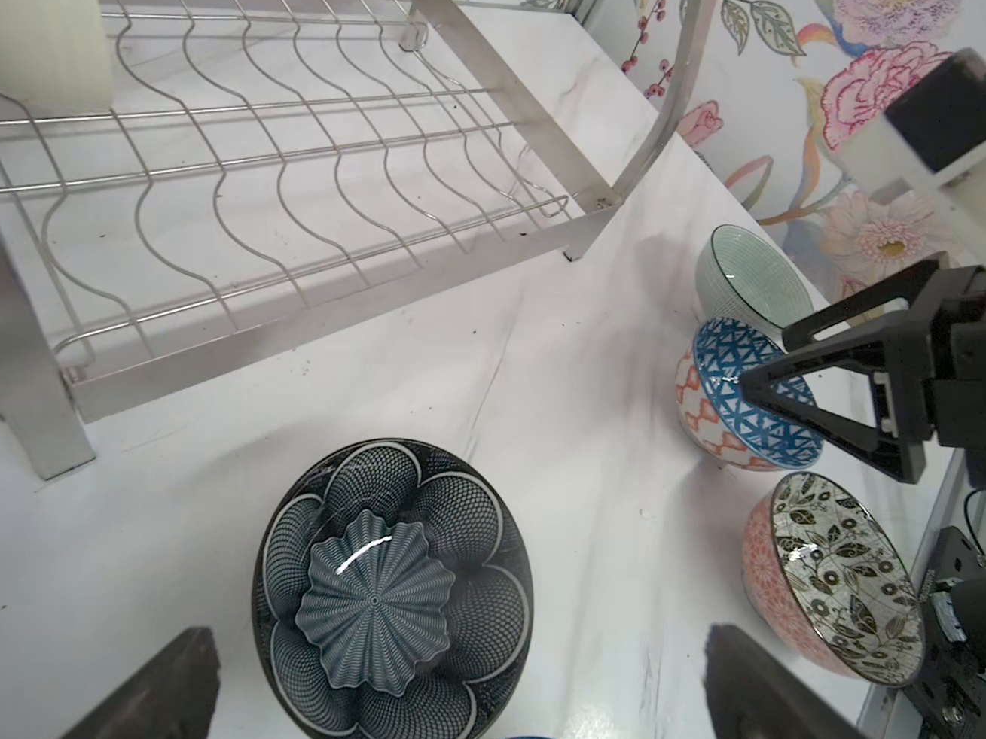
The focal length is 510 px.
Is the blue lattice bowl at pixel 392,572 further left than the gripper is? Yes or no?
yes
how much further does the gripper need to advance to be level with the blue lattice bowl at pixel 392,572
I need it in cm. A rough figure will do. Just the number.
12
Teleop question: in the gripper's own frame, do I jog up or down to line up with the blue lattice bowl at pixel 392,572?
down
